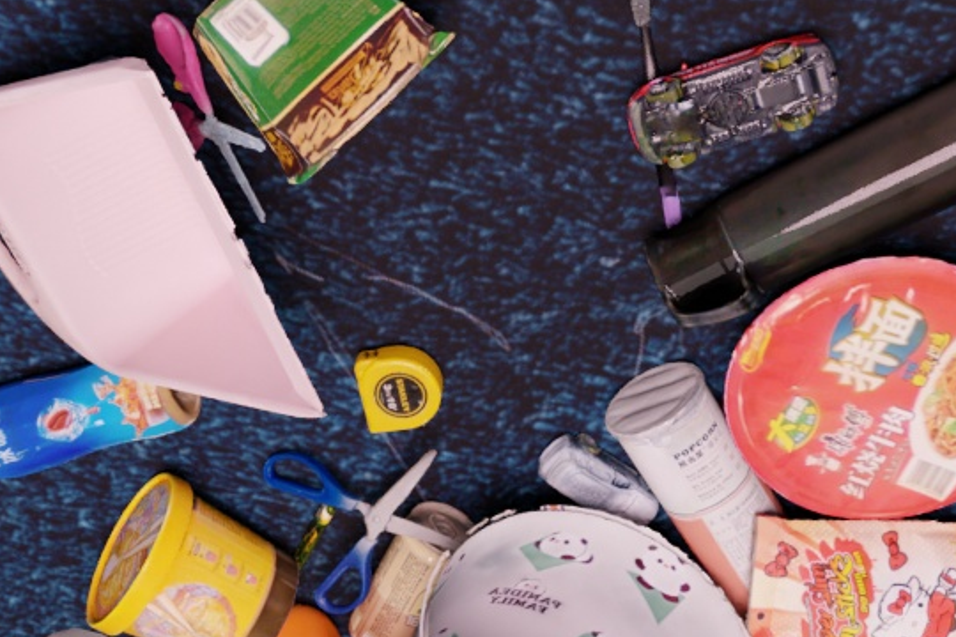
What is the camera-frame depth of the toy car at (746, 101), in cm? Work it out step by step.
Edges: (630, 134), (834, 67)
True span across the view ≈ 12.5 cm
Span in pixels = sqrt((834 - 630)^2 + (134 - 67)^2) = 215 px
Focal length ≈ 1620 px
Depth = focal length * true span / span in pixels = 1620 * 12.5 / 215 = 94.2 cm
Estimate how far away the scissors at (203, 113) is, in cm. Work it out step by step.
Edges: (160, 14), (263, 224)
True span across the view ≈ 13.8 cm
Span in pixels = sqrt((263 - 160)^2 + (224 - 14)^2) = 234 px
Depth = focal length * true span / span in pixels = 1620 * 13.8 / 234 = 95.5 cm
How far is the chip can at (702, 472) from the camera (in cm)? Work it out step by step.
Edges: (610, 403), (748, 602)
True span across the view ≈ 16.3 cm
Span in pixels = sqrt((748 - 610)^2 + (602 - 403)^2) = 242 px
Depth = focal length * true span / span in pixels = 1620 * 16.3 / 242 = 109.1 cm
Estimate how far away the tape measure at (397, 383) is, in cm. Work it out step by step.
Edges: (354, 376), (442, 376)
True span across the view ≈ 5.9 cm
Span in pixels = 442 - 354 = 88 px
Depth = focal length * true span / span in pixels = 1620 * 5.9 / 88 = 108.6 cm
